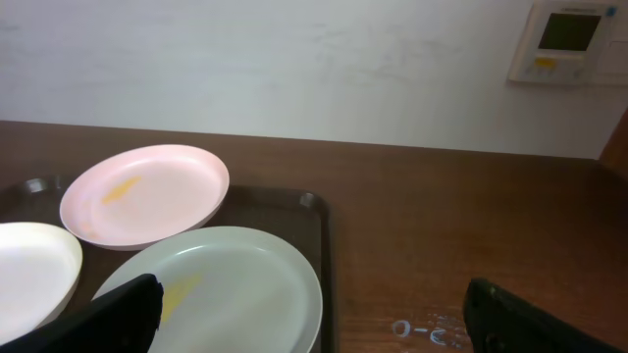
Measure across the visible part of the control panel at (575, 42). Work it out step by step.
Physical size ≈ 14.8 cm
Opposite edges: (520, 41), (608, 43)
Size in the image = sqrt((608 - 520)^2 + (43 - 41)^2) = 88 px
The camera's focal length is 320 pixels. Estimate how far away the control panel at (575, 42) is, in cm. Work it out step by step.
Distance = focal length * physical size / size in the image = 320 * 14.8 / 88 = 53.8 cm
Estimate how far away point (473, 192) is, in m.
0.486
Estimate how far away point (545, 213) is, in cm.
44.8
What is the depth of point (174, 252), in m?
0.315
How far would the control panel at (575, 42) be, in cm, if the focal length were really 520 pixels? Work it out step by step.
Distance = focal length * physical size / size in the image = 520 * 14.8 / 88 = 87.5 cm
